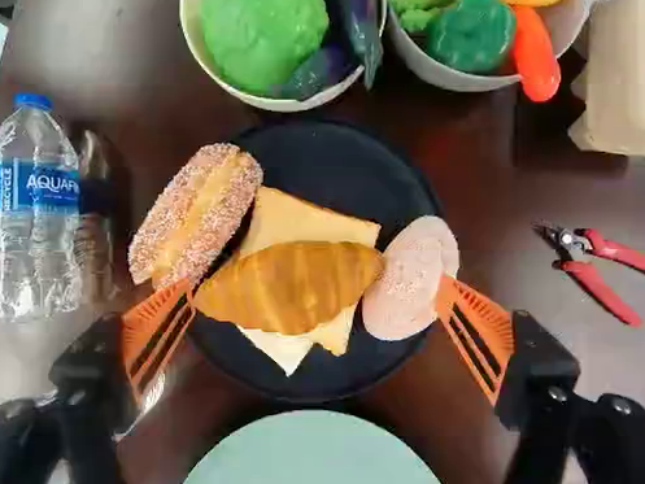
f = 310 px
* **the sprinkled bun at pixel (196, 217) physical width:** 60 millimetres
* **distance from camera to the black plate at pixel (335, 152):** 294 millimetres
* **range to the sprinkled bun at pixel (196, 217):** 232 millimetres
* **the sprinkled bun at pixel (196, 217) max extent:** 127 millimetres
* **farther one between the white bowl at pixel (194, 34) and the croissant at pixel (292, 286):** the white bowl
